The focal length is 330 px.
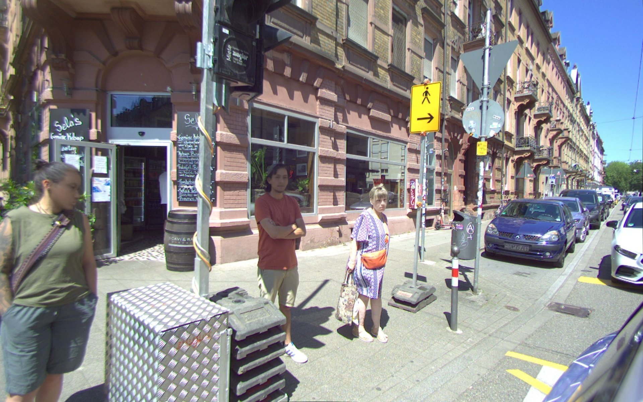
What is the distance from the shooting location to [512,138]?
21062 millimetres

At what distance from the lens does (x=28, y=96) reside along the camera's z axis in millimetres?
6162

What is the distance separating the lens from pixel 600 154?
69.5 m

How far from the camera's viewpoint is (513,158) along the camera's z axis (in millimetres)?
22026

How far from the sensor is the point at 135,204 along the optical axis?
9.52 metres

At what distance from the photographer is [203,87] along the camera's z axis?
216 centimetres

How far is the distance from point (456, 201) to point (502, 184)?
6.63m

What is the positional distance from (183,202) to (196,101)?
633 mm

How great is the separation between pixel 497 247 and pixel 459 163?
27.4 ft

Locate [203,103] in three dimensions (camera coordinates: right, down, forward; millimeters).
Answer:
(-740, -586, 2166)

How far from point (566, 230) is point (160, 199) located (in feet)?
27.3

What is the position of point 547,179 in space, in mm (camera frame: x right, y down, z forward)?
(20404, -1495, 29436)

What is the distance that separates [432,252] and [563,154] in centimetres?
3300

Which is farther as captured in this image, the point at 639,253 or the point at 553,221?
the point at 553,221

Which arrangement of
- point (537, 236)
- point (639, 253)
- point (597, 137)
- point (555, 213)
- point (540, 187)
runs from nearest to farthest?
point (639, 253) → point (537, 236) → point (555, 213) → point (540, 187) → point (597, 137)

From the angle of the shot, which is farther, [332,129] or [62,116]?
[332,129]

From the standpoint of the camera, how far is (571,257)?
8.16 metres

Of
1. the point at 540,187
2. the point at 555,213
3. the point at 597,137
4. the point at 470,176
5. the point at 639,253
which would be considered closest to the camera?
the point at 639,253

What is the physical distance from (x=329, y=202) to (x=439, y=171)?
22.4 ft

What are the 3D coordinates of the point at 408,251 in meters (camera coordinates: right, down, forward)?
(2.17, 1.24, 7.95)

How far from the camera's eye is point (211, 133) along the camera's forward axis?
19.8 ft

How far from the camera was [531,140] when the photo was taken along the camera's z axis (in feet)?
72.5
